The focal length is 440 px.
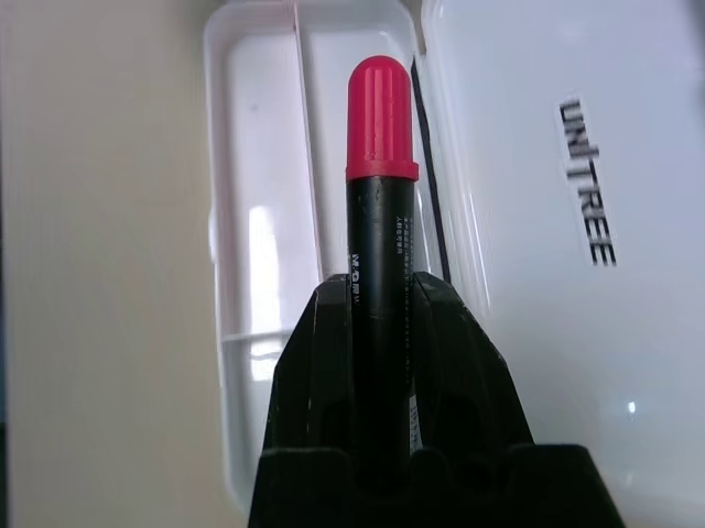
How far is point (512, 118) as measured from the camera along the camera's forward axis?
154 mm

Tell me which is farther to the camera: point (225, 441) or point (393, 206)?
point (225, 441)

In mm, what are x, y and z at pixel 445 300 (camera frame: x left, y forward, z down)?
(-23, 101, 9)

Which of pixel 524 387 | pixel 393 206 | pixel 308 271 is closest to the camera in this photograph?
pixel 393 206

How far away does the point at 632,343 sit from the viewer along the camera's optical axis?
12.1cm

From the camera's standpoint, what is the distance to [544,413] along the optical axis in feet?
0.453

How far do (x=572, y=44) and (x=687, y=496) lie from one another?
0.437 feet

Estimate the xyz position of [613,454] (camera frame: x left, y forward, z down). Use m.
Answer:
(-0.076, 0.122, 0.054)

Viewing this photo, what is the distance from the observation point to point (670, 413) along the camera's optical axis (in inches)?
4.44

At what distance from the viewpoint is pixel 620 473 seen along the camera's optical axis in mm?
120

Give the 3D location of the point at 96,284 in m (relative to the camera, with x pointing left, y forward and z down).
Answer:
(0.095, 0.166, 0.008)

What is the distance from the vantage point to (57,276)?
0.545ft

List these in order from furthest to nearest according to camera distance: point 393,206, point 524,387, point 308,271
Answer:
1. point 308,271
2. point 524,387
3. point 393,206

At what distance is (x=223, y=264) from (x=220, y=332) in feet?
0.086

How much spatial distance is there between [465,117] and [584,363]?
9.9 cm

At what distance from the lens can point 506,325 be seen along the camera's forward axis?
0.495ft

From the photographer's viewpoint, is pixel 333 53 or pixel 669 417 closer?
pixel 669 417

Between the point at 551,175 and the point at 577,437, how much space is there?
82 millimetres

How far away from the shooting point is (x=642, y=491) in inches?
4.54

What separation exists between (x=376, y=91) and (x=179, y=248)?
0.102 m

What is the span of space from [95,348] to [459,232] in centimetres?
14.3

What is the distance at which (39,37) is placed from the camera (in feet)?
0.611

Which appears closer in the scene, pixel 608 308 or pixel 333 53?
pixel 608 308
